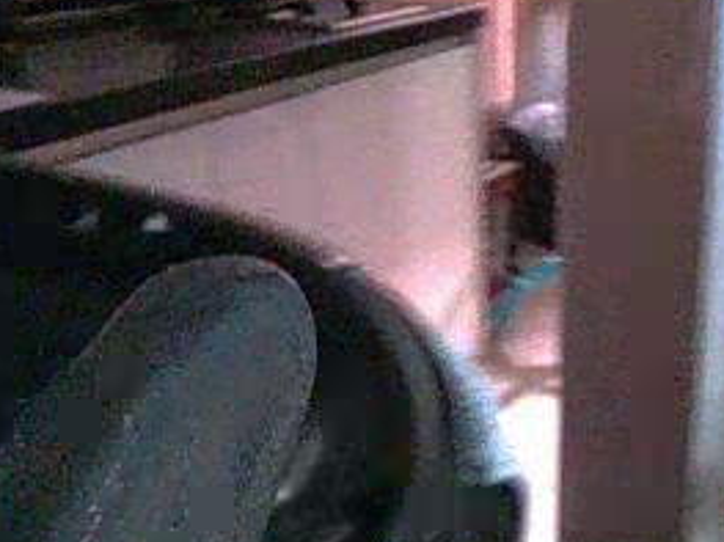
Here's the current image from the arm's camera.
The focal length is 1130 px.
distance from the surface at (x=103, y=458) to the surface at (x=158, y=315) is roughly two centimetres
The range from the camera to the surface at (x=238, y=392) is nine centimetres.
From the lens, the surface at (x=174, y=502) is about eight centimetres away.
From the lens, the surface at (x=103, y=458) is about seven centimetres away.
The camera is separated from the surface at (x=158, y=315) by nine centimetres.
